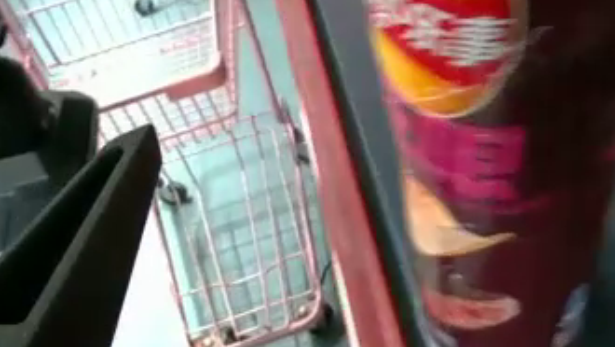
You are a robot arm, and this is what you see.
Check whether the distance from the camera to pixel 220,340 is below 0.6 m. Nope.
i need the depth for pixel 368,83 0.357 m.
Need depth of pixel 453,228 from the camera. 0.170 m.
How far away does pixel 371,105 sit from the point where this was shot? 0.343 m.
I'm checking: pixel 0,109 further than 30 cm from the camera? Yep.
